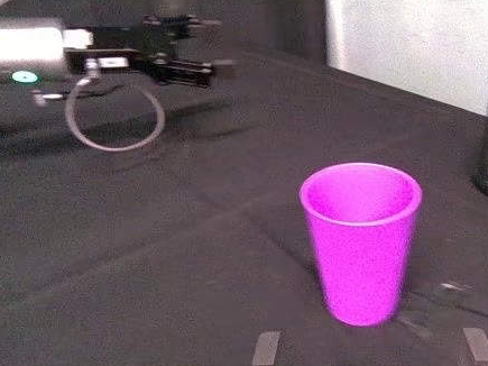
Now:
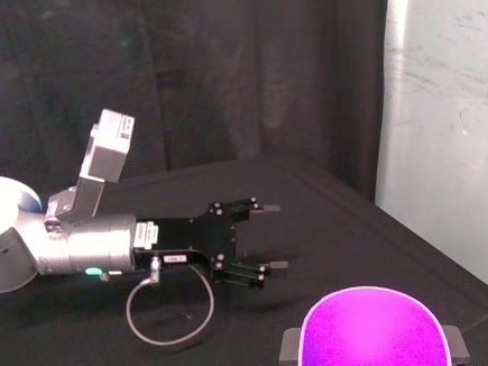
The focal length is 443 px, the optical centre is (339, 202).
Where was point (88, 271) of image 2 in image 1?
[16, 75]
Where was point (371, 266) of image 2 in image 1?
[325, 100]
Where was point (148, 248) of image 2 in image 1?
[81, 48]
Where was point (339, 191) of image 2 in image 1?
[287, 59]
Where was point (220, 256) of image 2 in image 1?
[161, 53]
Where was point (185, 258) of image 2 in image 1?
[124, 63]
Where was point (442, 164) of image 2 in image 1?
[391, 41]
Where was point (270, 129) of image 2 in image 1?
[210, 15]
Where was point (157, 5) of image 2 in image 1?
out of view
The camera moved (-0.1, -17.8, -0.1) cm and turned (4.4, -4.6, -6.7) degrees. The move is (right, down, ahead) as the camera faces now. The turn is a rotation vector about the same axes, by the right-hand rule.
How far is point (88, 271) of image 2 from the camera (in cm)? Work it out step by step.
Match in image 1: (16, 75)
Lens distortion: small
Without the rotation = (16, 75) rotated by (-4.4, 4.6, 6.7) degrees = (87, 85)
Parallax in y = 85 - 271 = -186 px
Pixels from centre = 85 - 202 = -117 px
Depth = (focal length · move down - pixels from centre · move ahead) / parallax = (443 · (-17.8) - (-117) · (-0.1)) / (-186) = (-7885.4 - 11.7) / (-186) = -7897.1 / (-186) = 42.5 cm
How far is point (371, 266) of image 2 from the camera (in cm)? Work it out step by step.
Match in image 1: (325, 100)
Lens distortion: small
Without the rotation = (325, 100) rotated by (-4.4, 4.6, 6.7) degrees = (370, 136)
Parallax in y = 136 - 266 = -130 px
Pixels from centre = 136 - 202 = -66 px
Depth = (focal length · move down - pixels from centre · move ahead) / parallax = (443 · (-17.8) - (-66) · (-0.1)) / (-130) = (-7885.4 - 6.6) / (-130) = -7892 / (-130) = 60.7 cm
